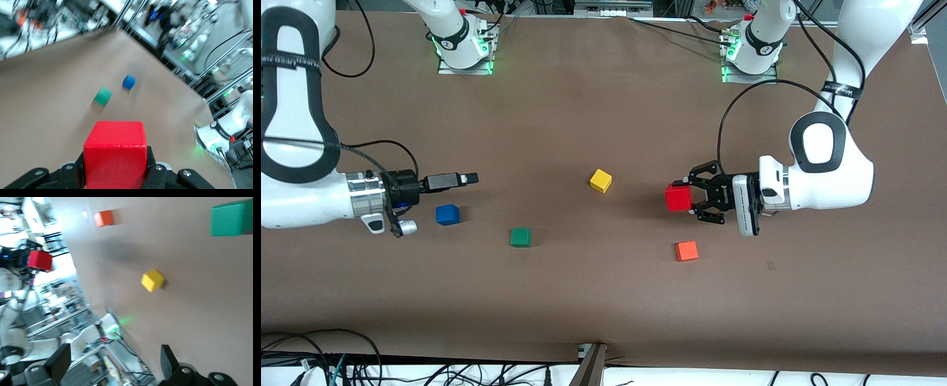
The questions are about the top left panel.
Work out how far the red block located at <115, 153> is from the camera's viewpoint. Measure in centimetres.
11.2 cm
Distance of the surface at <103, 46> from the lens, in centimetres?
103.3 cm
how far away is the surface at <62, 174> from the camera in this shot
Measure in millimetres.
106 mm
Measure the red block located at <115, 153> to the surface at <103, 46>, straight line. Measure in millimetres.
1008 mm
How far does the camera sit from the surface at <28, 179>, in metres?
0.099 m
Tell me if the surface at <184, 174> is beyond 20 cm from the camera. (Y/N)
N
